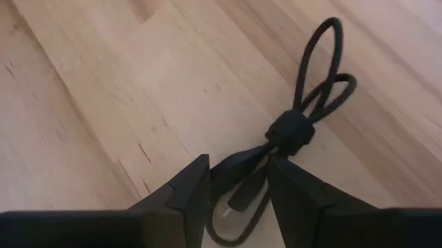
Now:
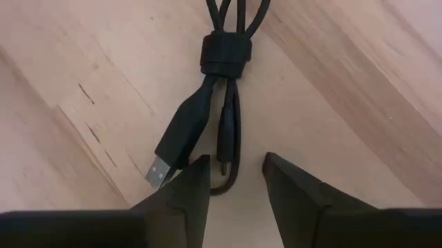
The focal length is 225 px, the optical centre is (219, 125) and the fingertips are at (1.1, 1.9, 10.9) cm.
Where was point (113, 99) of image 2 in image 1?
[167, 159]
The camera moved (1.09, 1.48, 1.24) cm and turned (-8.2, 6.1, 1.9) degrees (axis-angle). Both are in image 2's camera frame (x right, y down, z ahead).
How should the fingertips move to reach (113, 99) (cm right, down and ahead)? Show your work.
Match in image 1: (167, 159)
Lens distortion: small
With the camera's turn undone = (167, 159) rotated by (8.2, -6.1, -1.9) degrees = (142, 129)
Disparity in y = 129 - 99 = 30 px
Pixels from centre = 129 - 125 = 4 px
Depth = (focal length * move down - pixels from centre * move ahead) / disparity = (225 * 1.48 - 4 * 1.24) / 30 = (333 - 4.96) / 30 = 328.04 / 30 = 10.9 cm
Right of the camera = (x - centre x) * depth / focal length = (113 - 219) * 10.9 / 225 = -5.1 cm
Down from the camera = (y - centre y) * depth / focal length = (99 - 125) * 10.9 / 225 = -1.3 cm
From the fingertips = (right, down, depth) - fingertips = (-5.1, -1.3, 10.9) - (1.1, 1.9, 10.9) = (-6.2, -3.2, 0.0) cm
Between the fingers? no
